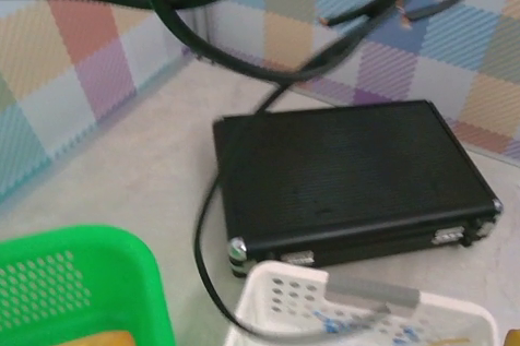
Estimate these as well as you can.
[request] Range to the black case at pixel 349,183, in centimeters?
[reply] approximately 46.7 centimeters
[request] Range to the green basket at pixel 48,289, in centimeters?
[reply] approximately 37.5 centimeters
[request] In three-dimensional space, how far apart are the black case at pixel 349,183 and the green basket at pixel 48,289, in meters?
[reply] approximately 0.303 meters
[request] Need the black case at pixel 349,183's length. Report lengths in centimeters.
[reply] approximately 29.0 centimeters
